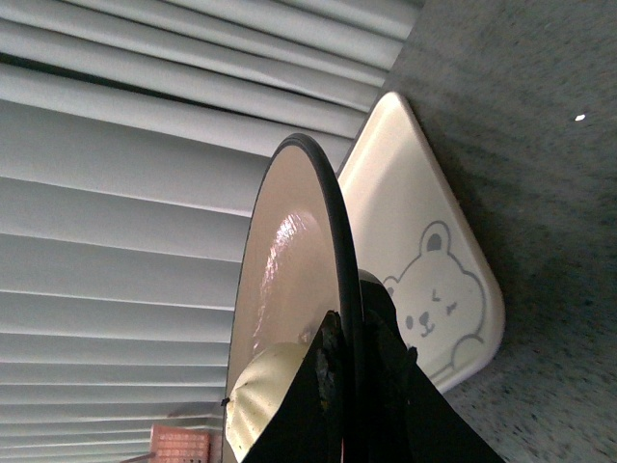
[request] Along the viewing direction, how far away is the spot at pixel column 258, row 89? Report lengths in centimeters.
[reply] 40 centimeters.
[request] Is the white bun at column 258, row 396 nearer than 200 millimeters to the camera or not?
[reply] Yep.
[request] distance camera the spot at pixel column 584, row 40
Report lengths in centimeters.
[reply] 19 centimeters.
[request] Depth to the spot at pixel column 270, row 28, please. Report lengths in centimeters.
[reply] 35 centimeters.
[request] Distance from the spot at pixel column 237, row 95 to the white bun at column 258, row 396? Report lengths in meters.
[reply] 0.33 meters.
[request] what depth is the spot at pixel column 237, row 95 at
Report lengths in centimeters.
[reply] 40 centimeters.
